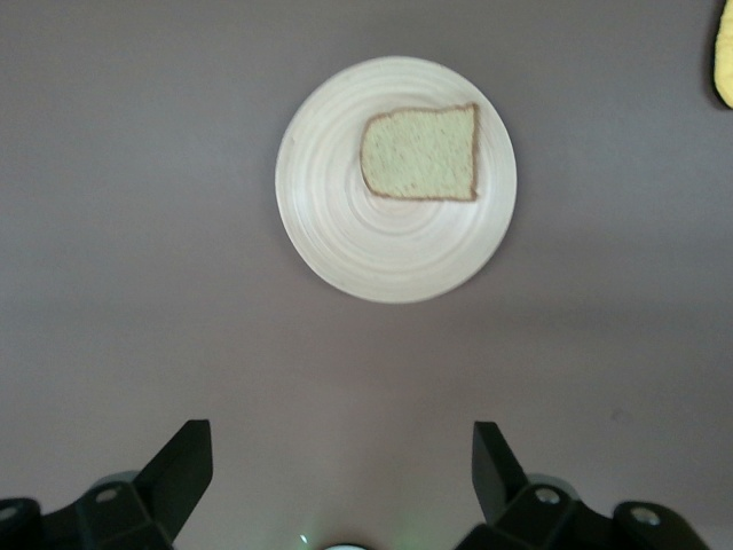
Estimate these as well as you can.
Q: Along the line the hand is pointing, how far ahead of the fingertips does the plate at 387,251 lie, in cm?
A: 44.1
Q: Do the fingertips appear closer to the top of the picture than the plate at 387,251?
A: no
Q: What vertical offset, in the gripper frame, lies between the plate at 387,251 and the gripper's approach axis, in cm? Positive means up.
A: 6.2
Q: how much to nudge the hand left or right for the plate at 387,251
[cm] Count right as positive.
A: 3.3
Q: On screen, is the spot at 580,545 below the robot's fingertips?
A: yes
